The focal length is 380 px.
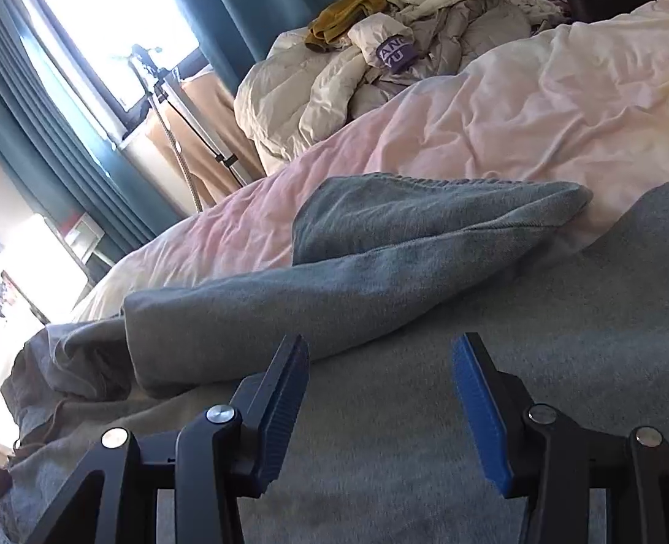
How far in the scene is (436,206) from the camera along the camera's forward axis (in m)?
0.233

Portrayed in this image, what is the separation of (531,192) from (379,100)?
2.300ft

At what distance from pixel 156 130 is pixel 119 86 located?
44.3 centimetres

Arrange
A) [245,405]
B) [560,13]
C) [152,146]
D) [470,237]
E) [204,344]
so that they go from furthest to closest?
1. [152,146]
2. [560,13]
3. [204,344]
4. [470,237]
5. [245,405]

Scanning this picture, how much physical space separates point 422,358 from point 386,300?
0.038 metres

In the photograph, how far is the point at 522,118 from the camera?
290 mm

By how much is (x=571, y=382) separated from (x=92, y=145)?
181.4 cm

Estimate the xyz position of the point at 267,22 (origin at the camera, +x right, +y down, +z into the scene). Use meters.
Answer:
(-0.268, -0.875, 1.107)

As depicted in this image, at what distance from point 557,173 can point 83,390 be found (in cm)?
51.1

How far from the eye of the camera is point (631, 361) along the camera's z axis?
0.130 metres

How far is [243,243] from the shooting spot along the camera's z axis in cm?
42.5

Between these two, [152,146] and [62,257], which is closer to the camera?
[62,257]

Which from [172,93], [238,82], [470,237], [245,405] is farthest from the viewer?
[238,82]

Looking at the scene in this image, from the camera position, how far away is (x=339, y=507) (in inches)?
6.72

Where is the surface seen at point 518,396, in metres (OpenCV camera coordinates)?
(0.045, 0.032, 0.082)

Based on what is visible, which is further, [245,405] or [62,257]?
[62,257]

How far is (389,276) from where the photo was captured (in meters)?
0.206

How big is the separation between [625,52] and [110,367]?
65.8 cm

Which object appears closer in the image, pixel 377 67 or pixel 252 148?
pixel 377 67

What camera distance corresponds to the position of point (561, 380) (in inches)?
5.71

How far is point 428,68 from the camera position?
0.750m

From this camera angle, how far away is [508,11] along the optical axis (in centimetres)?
69.2

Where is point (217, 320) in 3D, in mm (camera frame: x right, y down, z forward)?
(-78, 33, 239)
